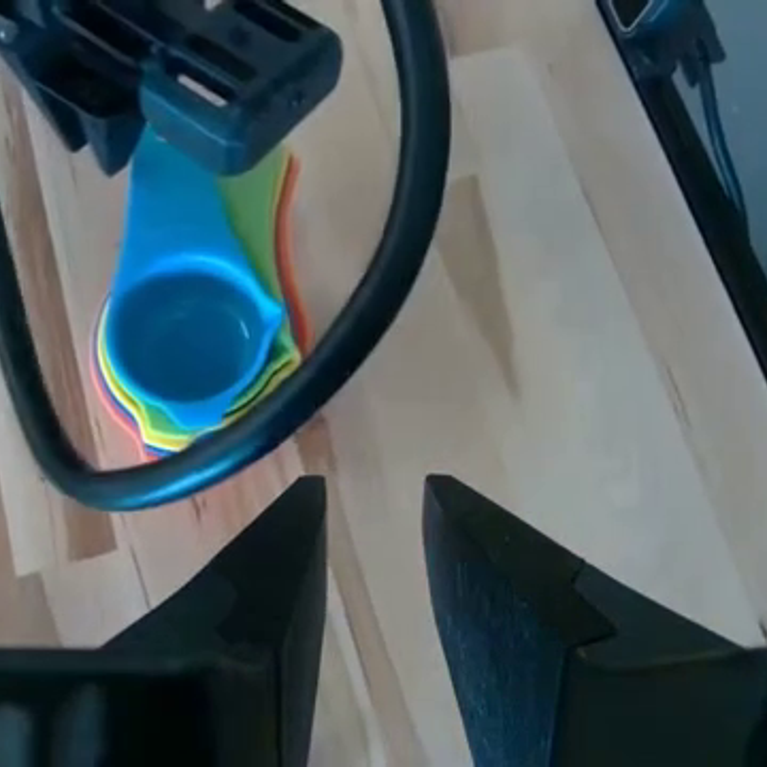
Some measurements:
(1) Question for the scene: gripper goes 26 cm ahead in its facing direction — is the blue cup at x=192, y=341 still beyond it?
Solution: no
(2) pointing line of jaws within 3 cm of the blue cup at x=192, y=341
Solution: no
